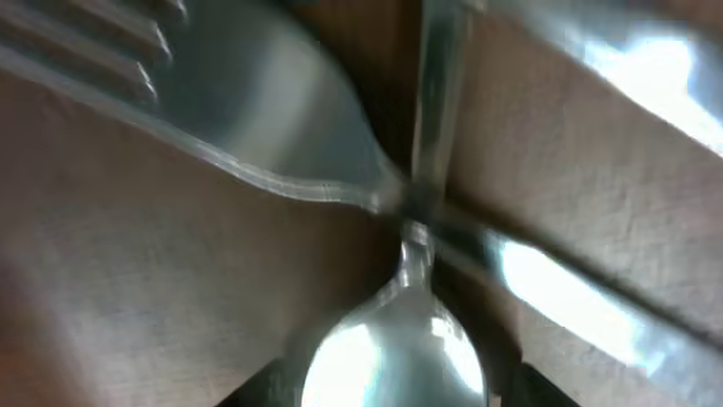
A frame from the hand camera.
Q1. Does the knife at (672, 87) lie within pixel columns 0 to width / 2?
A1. no

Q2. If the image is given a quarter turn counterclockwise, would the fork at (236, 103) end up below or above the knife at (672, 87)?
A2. below

